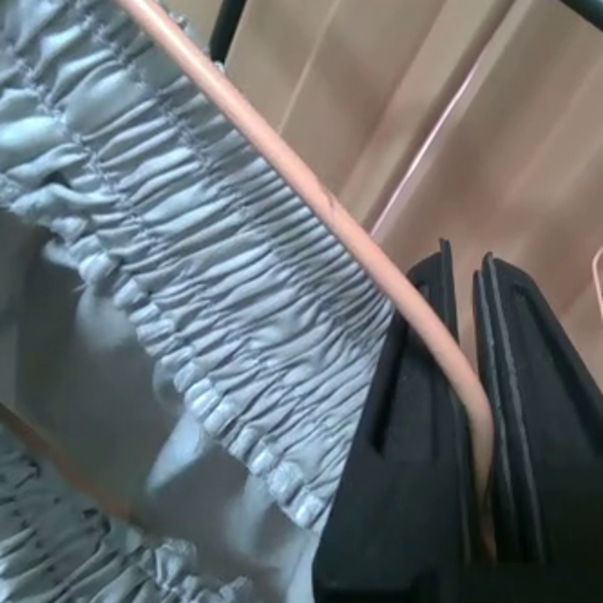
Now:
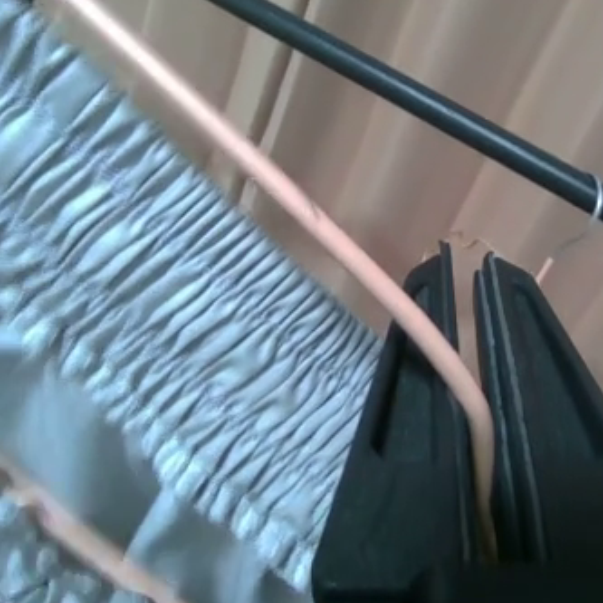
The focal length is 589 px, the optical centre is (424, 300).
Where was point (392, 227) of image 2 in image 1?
[576, 216]
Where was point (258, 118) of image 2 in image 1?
[455, 73]
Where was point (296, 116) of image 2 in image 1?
[497, 78]
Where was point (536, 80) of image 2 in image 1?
out of view
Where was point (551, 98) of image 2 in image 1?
out of view
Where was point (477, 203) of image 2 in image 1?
out of view
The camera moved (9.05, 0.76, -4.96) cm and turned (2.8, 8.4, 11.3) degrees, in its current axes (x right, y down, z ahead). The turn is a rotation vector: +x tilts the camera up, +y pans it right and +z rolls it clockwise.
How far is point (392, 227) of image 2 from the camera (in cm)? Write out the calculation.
Match in image 1: (576, 216)
Lens distortion: small
Corrected for the turn = (576, 216) rotated by (-2.8, -8.4, -11.3) degrees = (471, 228)
Shift in x = 471 - 392 = 79 px
Pixels from centre = 471 - 424 = 47 px
Depth = (focal length · move right - pixels from centre · move ahead) / shift = (589 · 9.05 - 47 · (-4.96)) / 79 = (5330.45 - (-233.12)) / 79 = 5563.57 / 79 = 70.4 cm
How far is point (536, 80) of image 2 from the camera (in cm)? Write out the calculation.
Match in image 1: out of view, so can't triangulate
Depth ≈ 59.4 cm
